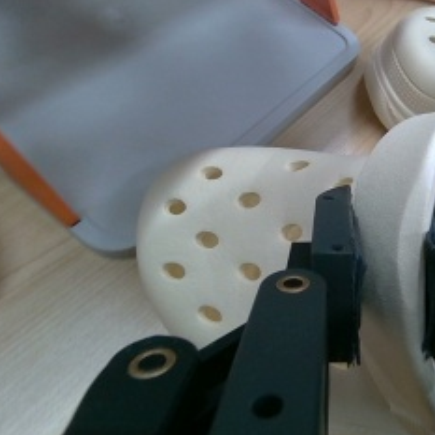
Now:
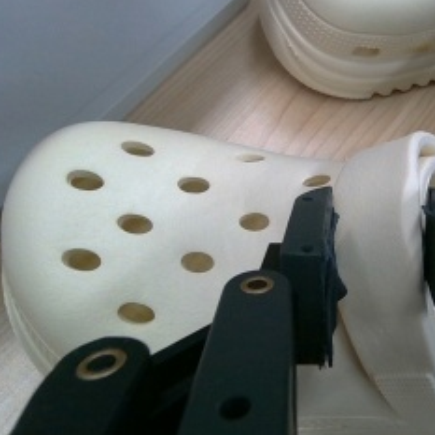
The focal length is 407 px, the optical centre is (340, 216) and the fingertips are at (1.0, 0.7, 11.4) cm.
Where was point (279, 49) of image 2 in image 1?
[379, 108]
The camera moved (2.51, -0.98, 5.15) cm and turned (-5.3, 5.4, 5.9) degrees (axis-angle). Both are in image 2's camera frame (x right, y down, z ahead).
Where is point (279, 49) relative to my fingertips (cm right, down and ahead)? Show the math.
In image 1: (379, 108)
Lens distortion: small
Corrected for the turn = (379, 108) rotated by (5.3, -5.4, -5.9) degrees = (328, 65)
Parallax in x = 328 - 279 = 49 px
Pixels from centre = 328 - 340 = -12 px
Depth = (focal length · move right - pixels from centre · move ahead) / parallax = (407 · 2.51 - (-12) · 5.15) / 49 = (1021.57 - (-61.8)) / 49 = 1083.37 / 49 = 22.1 cm
Right of the camera = (x - centre x) · depth / focal length = (279 - 340) · 22.1 / 407 = -3.3 cm
Down from the camera = (y - centre y) · depth / focal length = (49 - 216) · 22.1 / 407 = -9.1 cm
Offset = (right, down, depth) - fingertips = (-3.3, -9.1, 22.1) - (1.0, 0.7, 11.4) = (-4.3, -9.8, 10.7) cm
Between the fingers? no
